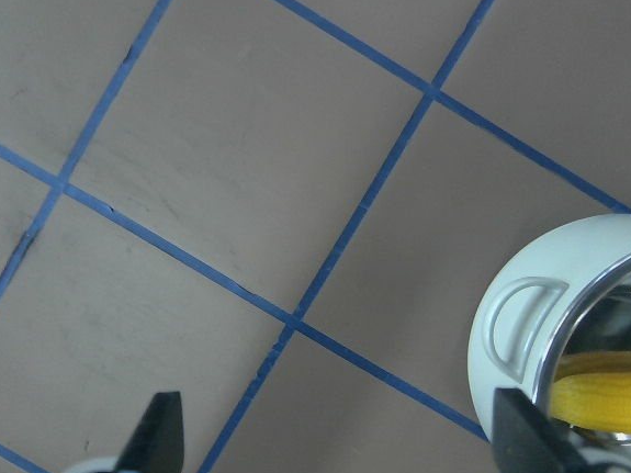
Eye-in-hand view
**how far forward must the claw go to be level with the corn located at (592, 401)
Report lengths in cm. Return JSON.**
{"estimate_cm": 20.4}

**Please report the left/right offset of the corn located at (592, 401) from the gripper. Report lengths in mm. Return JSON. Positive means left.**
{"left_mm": -208}

